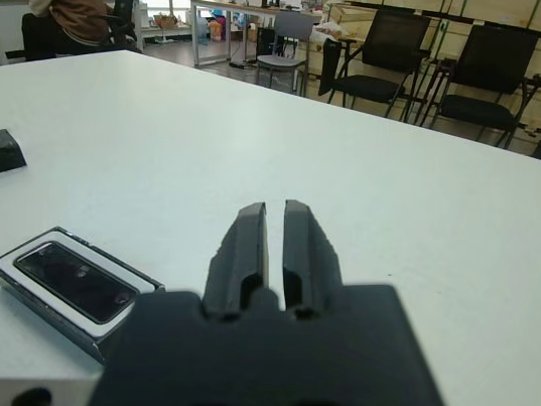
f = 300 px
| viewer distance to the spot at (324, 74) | 95.6 inches |
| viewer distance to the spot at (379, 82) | 93.9 inches |
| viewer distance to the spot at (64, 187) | 12.0 inches |
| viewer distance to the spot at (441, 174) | 16.2 inches |
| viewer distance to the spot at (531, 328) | 8.3 inches |
